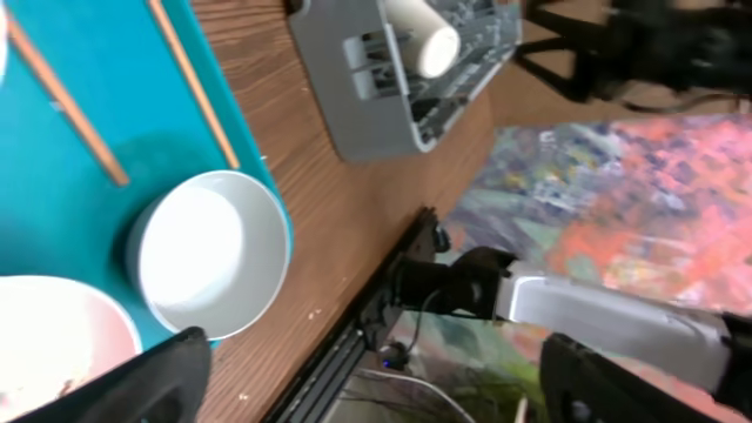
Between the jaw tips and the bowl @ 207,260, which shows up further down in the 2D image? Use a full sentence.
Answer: The jaw tips are further down in the 2D image.
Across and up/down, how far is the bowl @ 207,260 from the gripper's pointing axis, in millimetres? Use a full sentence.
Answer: Aligning the claw with the bowl @ 207,260 in the tool frame takes 137 millimetres left and 99 millimetres down.
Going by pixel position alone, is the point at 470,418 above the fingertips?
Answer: No.
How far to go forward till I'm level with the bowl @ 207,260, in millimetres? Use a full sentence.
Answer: Projected onto the approach axis, the distance from the fingertips to the bowl @ 207,260 comes to 190 millimetres.
